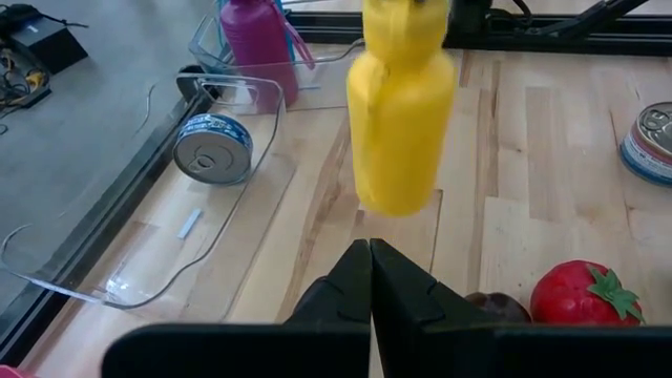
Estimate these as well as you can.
### To separate the strawberry near (585,294) from the yellow bottle near (399,105) by inserting the gripper between them, on which side of the strawberry near (585,294) does it enter in the image, left or right?
left

### Explaining to a person looking back at the camera: is the yellow bottle near (399,105) on their left or right relative to the strawberry near (585,294)?
right

